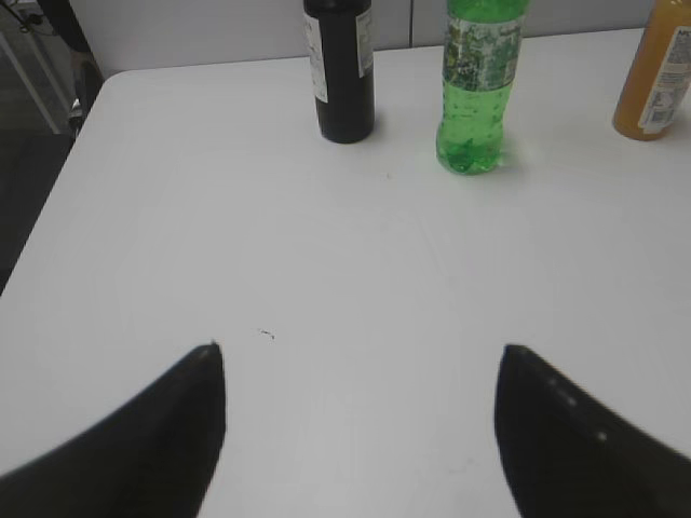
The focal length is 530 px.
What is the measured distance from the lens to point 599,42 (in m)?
0.63

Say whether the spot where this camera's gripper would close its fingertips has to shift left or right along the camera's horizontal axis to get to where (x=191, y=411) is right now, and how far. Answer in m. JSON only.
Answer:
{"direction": "left", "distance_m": 0.031}

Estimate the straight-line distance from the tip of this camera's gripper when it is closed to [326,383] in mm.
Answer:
235

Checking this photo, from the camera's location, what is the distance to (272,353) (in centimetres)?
36.3

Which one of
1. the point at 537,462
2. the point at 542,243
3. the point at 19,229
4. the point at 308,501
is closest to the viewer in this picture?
the point at 537,462

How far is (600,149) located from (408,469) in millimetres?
352

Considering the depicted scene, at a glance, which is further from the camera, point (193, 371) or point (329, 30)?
point (329, 30)

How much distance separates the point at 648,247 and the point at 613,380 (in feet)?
0.42

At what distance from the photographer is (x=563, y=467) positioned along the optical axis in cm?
8.6

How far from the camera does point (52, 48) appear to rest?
1.38m

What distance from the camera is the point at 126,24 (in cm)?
59.0

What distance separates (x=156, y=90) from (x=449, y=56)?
0.34 meters

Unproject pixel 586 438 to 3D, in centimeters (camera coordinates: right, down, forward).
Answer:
(3.6, 2.9, 8.0)

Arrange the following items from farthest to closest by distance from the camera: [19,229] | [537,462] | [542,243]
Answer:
[19,229] → [542,243] → [537,462]

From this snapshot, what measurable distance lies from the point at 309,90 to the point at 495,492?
433mm

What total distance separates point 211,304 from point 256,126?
0.716ft

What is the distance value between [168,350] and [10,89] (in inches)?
78.17

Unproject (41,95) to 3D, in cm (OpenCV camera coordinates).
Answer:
(-84.1, -40.5, 146.3)

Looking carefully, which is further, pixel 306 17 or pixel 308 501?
pixel 306 17

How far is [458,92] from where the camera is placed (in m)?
0.42

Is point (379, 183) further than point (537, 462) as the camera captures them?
Yes

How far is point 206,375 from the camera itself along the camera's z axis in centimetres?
10.5

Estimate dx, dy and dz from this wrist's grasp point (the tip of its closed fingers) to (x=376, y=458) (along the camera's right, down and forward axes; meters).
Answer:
(0.014, 0.095, 0.195)

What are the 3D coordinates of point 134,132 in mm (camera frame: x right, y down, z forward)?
(-215, -111, 534)

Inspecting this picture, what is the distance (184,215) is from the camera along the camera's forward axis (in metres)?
0.45

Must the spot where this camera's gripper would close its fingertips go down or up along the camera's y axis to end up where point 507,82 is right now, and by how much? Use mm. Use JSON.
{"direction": "up", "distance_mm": 159}

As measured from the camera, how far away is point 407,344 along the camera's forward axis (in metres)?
0.36
